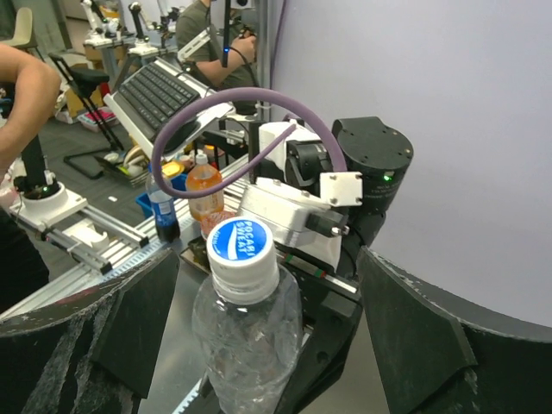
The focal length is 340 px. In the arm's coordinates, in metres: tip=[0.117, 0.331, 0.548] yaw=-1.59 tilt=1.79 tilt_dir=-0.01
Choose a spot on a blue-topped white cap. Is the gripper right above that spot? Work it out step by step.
Blue-topped white cap: at (242, 246)
Where the gripper would land: (267, 255)
Error right in the picture ≈ -0.010 m
Error up in the picture ≈ 0.001 m
Picture right, in the arm's axes = (cos(yaw), sin(yaw)) = (cos(-1.59), sin(-1.59)) = (-0.019, -1.000)
Picture up, in the arm's axes = (-sin(yaw), cos(yaw)) = (1.000, -0.019)
Move = error right × picture right + error up × picture up = -0.010 × (-0.019, -1.000) + 0.001 × (1.000, -0.019) = (0.001, 0.010) m
Goal = tip + move = (0.117, 0.331) + (0.001, 0.010) = (0.118, 0.341) m
Length of the move = √(0.001² + 0.010²) = 0.010 m
Lined up (within 0.02 m)? 0.010 < 0.02, so yes
